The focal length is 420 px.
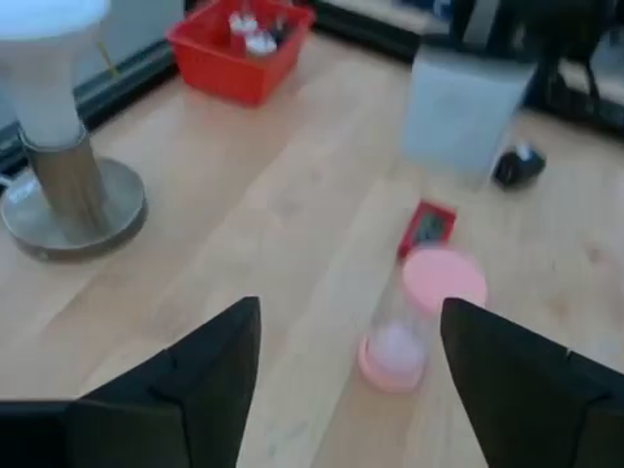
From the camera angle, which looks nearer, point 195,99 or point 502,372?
point 502,372

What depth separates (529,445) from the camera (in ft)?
0.231

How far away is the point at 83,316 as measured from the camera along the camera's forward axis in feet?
0.894

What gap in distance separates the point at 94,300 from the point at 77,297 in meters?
0.012

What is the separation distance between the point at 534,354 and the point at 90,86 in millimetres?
446

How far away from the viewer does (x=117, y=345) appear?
26.4 cm

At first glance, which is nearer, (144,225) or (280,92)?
(144,225)

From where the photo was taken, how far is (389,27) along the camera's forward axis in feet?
1.938

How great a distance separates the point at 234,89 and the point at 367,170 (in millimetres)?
162

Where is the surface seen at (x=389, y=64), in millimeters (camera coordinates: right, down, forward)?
(101, -223, 553)

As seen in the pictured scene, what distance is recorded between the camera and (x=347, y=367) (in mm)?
278

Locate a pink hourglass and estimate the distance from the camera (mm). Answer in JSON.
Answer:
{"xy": [419, 319], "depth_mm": 211}

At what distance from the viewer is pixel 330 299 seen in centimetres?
31.0

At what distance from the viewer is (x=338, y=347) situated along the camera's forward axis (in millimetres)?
286

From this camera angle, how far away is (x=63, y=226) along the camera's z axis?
294mm

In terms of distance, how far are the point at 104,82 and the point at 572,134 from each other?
53.0 cm

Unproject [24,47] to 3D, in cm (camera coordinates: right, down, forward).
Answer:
(-13.1, -8.5, 19.0)

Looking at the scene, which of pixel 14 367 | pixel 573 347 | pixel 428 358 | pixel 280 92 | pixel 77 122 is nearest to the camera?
pixel 14 367
